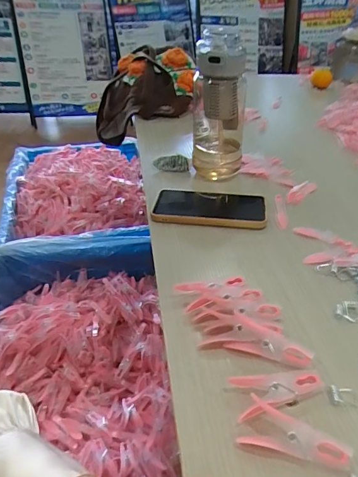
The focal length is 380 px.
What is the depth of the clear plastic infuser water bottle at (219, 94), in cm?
57.8
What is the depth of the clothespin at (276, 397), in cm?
31.1
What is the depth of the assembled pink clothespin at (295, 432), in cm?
28.2
